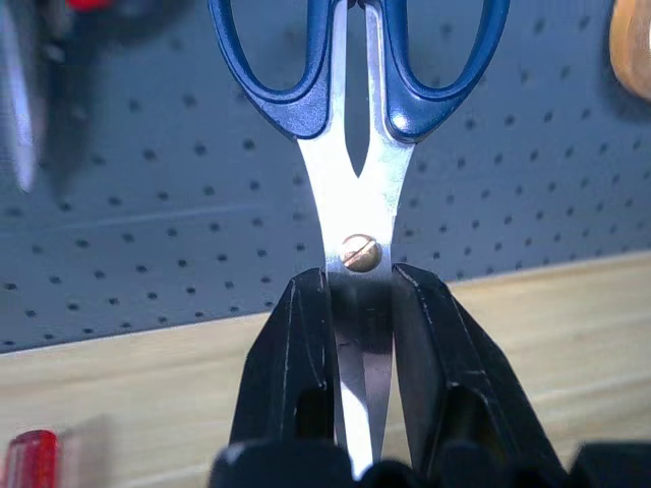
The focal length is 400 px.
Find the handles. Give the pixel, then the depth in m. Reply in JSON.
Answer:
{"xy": [305, 98], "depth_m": 0.094}

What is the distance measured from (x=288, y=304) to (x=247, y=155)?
0.478 feet

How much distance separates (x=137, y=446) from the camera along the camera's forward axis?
0.238m

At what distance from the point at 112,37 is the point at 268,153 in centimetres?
8.4

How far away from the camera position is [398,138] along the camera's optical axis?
0.096 meters

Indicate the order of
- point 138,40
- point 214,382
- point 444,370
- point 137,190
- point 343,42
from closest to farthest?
point 444,370 < point 343,42 < point 138,40 < point 137,190 < point 214,382

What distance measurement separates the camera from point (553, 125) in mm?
236

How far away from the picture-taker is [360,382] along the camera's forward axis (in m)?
0.105

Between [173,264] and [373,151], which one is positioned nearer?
[373,151]

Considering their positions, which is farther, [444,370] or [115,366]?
[115,366]

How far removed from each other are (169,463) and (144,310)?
98 mm

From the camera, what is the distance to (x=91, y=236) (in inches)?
8.84

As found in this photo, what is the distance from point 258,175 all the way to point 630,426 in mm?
263

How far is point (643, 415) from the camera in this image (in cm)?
24.0

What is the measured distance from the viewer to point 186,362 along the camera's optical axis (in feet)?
0.922

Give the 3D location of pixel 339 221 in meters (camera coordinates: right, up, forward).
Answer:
(0.003, 0.006, 0.098)

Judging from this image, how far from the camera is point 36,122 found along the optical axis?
17.0 cm

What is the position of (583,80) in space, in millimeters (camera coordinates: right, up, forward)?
(144, 92, 220)
